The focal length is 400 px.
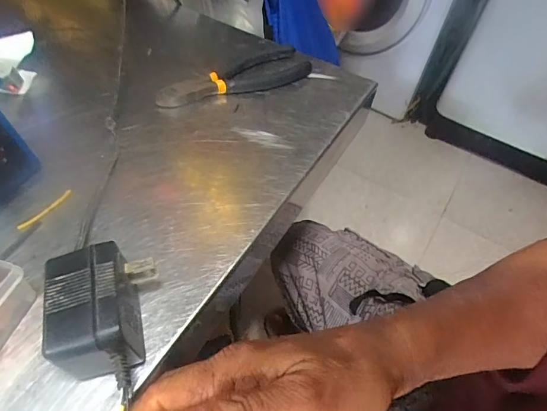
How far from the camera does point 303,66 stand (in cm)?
39.5

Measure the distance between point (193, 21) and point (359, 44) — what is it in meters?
1.087

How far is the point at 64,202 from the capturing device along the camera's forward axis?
0.936ft

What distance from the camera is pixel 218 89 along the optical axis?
1.216ft

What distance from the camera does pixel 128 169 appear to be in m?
0.310

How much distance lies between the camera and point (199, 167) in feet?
1.031

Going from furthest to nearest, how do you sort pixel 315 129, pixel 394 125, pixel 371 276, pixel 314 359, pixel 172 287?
pixel 394 125
pixel 371 276
pixel 315 129
pixel 172 287
pixel 314 359

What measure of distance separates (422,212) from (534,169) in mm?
489

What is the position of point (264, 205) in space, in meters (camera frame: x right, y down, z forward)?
(-0.007, 0.000, 0.298)

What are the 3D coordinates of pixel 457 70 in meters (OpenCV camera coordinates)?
(0.587, -0.428, 1.262)

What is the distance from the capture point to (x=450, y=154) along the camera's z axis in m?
1.441

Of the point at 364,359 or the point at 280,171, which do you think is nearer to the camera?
the point at 364,359

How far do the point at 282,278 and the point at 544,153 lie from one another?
1.330 m

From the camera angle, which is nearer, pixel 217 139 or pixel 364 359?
pixel 364 359

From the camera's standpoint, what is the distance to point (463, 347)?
23.2cm

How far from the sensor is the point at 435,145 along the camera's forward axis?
1489mm

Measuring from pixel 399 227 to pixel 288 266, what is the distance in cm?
76.4

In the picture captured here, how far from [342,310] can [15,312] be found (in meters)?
0.370

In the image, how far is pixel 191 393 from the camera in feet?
0.633

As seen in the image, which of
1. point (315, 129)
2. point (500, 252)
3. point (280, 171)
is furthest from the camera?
point (500, 252)

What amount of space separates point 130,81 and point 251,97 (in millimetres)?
118

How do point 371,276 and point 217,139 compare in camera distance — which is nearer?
point 217,139

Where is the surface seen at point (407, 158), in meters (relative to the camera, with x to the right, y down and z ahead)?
(0.485, -0.171, 1.438)
